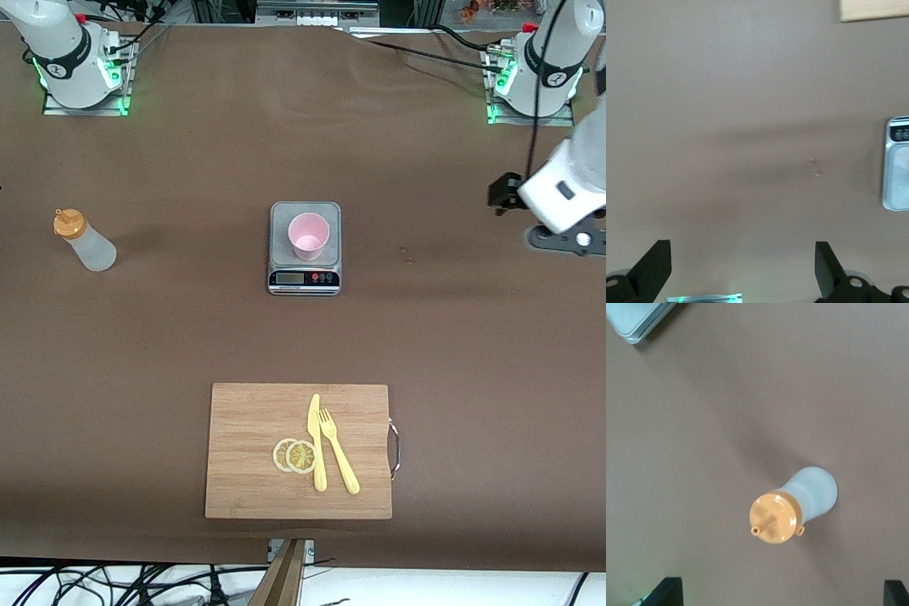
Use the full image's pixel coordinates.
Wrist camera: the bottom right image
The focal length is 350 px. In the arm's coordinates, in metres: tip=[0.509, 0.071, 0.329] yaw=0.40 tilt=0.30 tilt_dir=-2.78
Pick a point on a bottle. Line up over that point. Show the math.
Bottle: at (798, 504)
Going straight down, the gripper lands at: (870, 479)
Gap right in the image ≈ -0.059 m
Gap up in the image ≈ -0.009 m
Image right, in the arm's axes = (cos(yaw), sin(yaw)) = (cos(0.40), sin(0.40)) = (0.921, 0.389)
Image up, in the arm's axes = (-sin(yaw), cos(yaw)) = (-0.389, 0.921)
Move = gap right × image right + gap up × image up = -0.059 × (0.921, 0.389) + (-0.009) × (-0.389, 0.921) = (-0.051, -0.031) m
Target = tip + move = (0.509, 0.071) + (-0.051, -0.031) = (0.458, 0.040) m
Distance to move = √((-0.051)² + (-0.031)²) = 0.060 m
Lined up already (within 0.02 m)? 0.060 ≥ 0.02, so no
